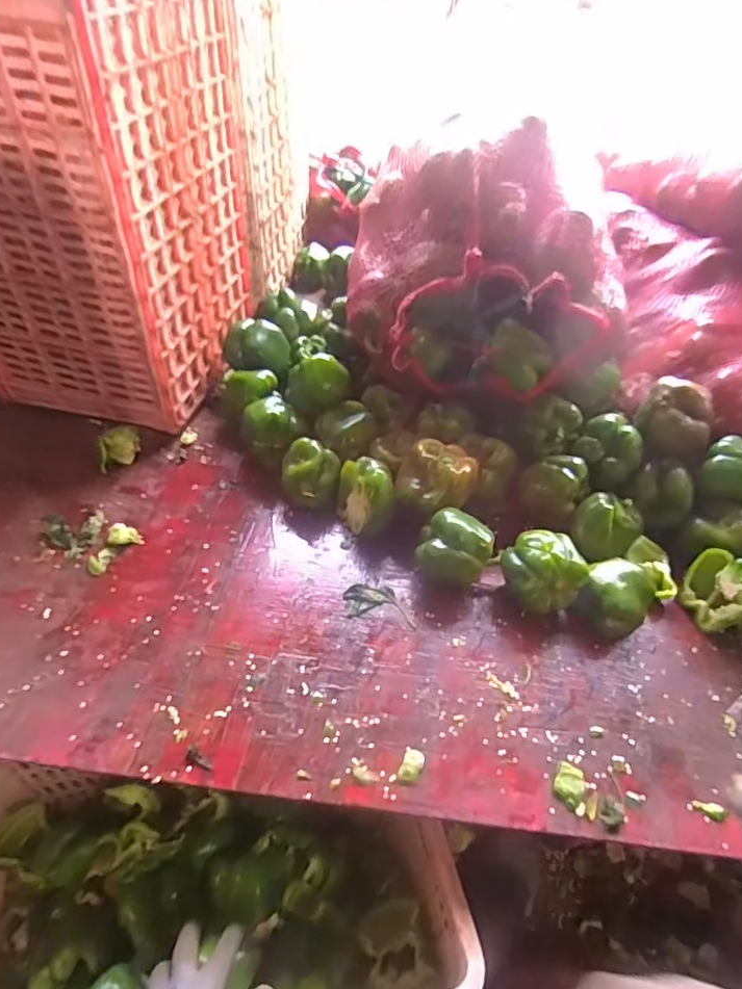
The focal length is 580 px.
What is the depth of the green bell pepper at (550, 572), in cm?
66.3
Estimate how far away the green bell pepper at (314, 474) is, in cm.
75.2
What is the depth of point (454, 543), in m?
0.634
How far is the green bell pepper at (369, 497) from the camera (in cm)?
74.3
